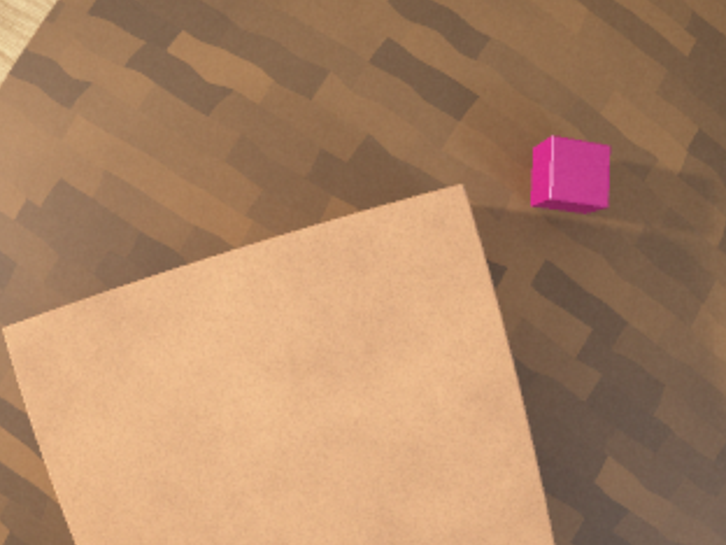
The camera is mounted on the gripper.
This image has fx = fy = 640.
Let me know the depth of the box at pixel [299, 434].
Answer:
approximately 21.3 cm
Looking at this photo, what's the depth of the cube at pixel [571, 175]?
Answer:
approximately 24.1 cm
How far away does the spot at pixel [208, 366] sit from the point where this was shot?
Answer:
approximately 21.2 cm
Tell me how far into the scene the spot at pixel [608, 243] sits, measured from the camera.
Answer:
approximately 26.8 cm
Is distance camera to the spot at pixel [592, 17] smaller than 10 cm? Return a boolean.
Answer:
false
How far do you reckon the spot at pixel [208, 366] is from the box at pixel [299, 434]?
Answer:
approximately 3.9 cm
